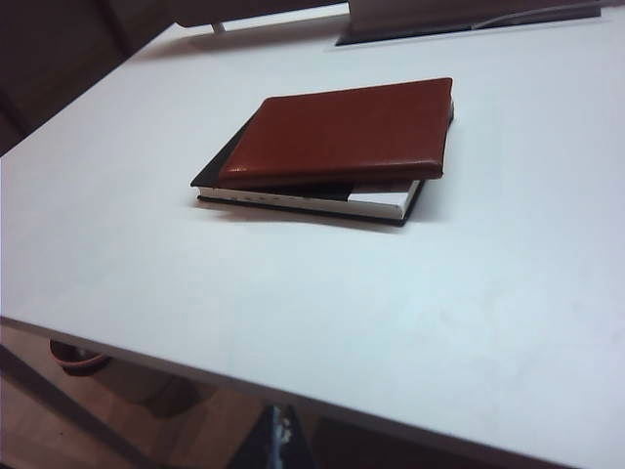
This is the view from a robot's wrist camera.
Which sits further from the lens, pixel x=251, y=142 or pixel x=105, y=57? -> pixel x=105, y=57
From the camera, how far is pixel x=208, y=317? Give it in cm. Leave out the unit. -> 37.0
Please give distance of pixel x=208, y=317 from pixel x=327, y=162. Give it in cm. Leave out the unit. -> 17.2
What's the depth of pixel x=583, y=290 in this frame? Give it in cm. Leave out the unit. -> 29.9
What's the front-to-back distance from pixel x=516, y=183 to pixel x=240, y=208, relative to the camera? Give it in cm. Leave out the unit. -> 8.1
